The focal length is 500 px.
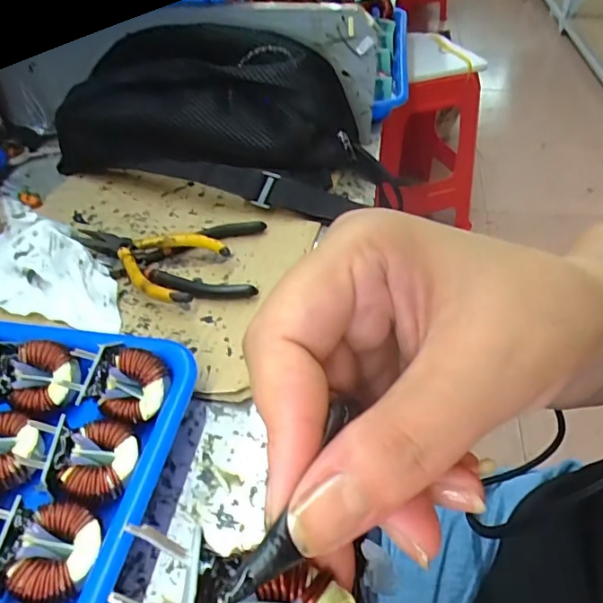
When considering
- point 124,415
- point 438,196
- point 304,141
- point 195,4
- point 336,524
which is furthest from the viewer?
point 438,196

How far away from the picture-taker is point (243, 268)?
382 millimetres

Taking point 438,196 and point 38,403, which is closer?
point 38,403

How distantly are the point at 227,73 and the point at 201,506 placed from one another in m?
0.351

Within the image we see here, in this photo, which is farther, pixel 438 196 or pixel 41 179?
pixel 438 196

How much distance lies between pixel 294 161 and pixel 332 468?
38.8 cm

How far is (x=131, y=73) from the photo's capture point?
0.479 meters

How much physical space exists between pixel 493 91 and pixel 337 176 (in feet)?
5.896

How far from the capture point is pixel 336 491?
10.6 centimetres

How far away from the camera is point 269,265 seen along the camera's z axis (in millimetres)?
375

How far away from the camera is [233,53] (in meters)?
0.475

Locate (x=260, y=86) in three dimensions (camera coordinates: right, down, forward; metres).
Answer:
(-0.035, -0.184, 0.431)

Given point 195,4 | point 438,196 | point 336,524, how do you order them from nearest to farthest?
point 336,524
point 195,4
point 438,196

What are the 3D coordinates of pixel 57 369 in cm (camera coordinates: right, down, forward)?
(-13.8, 3.8, 28.6)

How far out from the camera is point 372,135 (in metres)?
0.514

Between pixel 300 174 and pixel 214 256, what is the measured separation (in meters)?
0.135

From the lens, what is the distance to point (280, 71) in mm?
435

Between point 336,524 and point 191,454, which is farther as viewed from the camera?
point 191,454

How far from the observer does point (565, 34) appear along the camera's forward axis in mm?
2140

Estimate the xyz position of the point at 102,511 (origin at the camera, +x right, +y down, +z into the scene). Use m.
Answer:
(-0.095, 0.100, 0.240)

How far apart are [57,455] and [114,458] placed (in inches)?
1.03

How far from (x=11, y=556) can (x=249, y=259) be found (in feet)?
0.782

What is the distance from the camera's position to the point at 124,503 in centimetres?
24.3
